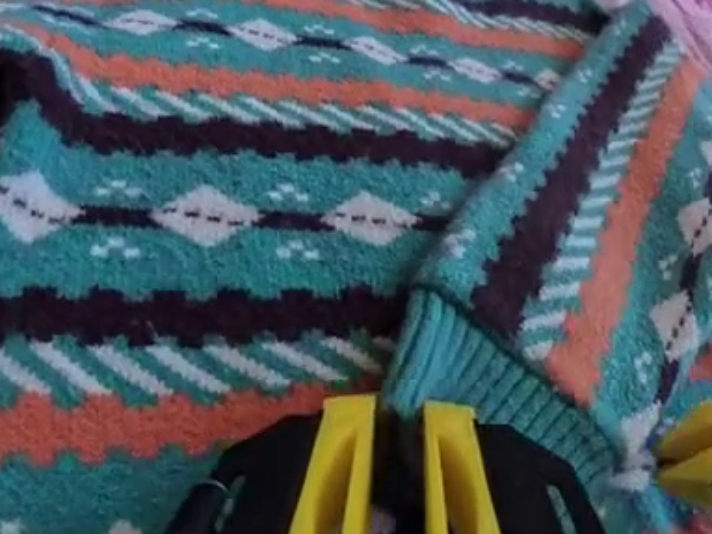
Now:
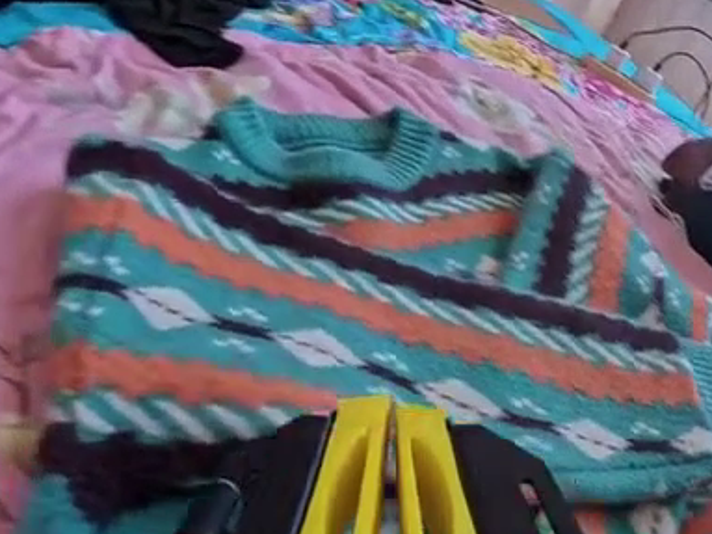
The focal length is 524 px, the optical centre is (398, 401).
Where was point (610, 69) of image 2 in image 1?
out of view
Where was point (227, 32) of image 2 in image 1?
out of view
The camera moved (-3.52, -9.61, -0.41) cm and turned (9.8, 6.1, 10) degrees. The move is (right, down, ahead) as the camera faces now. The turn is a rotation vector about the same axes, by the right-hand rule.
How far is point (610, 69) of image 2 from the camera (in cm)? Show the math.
Match in image 1: out of view, so can't triangulate
Depth ≈ 105.6 cm
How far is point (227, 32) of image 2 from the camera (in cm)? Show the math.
Match in image 1: out of view, so can't triangulate
Depth ≈ 52.6 cm
